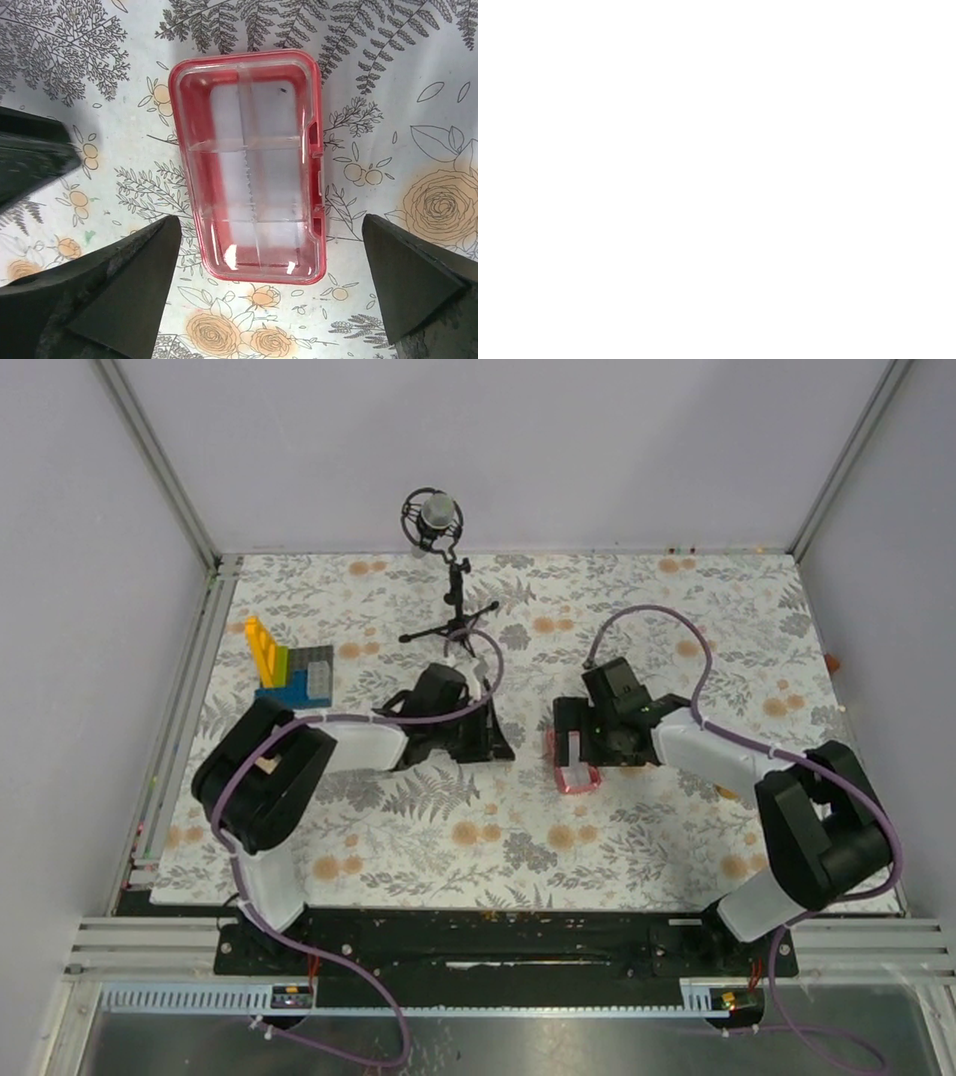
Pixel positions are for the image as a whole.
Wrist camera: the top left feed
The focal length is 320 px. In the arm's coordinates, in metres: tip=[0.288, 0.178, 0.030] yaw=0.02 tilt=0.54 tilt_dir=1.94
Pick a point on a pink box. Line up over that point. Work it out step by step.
Pink box: pixel (248, 165)
Going straight down, the gripper lands at: (280, 202)
Error right in the image ≈ -0.017 m
Error up in the image ≈ 0.019 m
Image right, in the arm's axes = (cos(yaw), sin(yaw)) = (cos(0.02), sin(0.02)) = (1.000, 0.020)
Image up, in the arm's axes = (-sin(yaw), cos(yaw)) = (-0.020, 1.000)
Move = error right × image right + error up × image up = -0.017 × (1.000, 0.020) + 0.019 × (-0.020, 1.000) = (-0.017, 0.019) m
Target = tip + move = (0.288, 0.178) + (-0.017, 0.019) = (0.271, 0.197) m
Distance to move = √((-0.017)² + 0.019²) = 0.025 m
Lined up before moving (within 0.02 m)? 0.025 ≥ 0.02, so no
